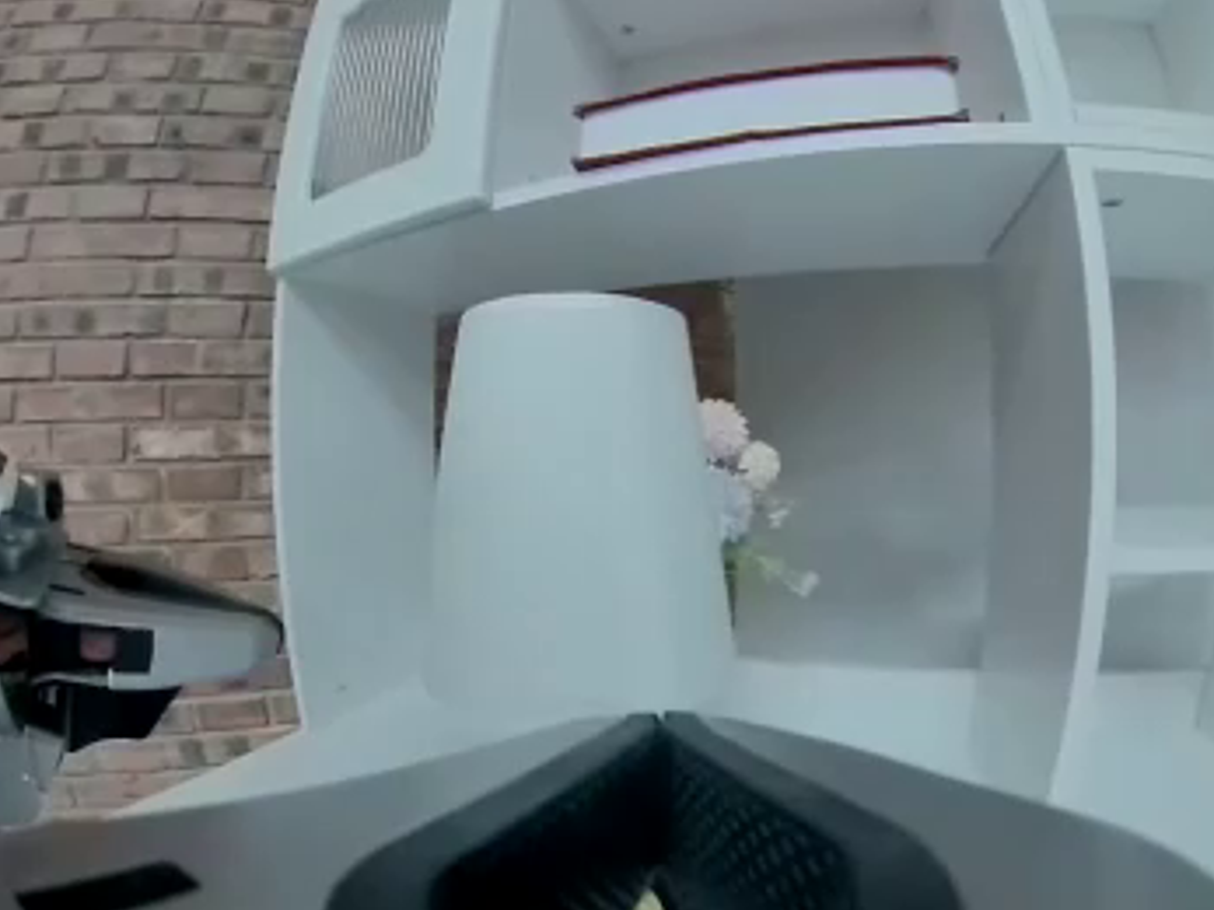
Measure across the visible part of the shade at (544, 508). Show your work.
Real size ≈ 11.7 cm
Edges: (435, 513), (721, 501)
Size in the image = √((721 - 435)² + (513 - 501)²) = 286 px
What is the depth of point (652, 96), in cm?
32.6
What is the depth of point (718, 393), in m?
1.100
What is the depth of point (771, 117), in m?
0.303
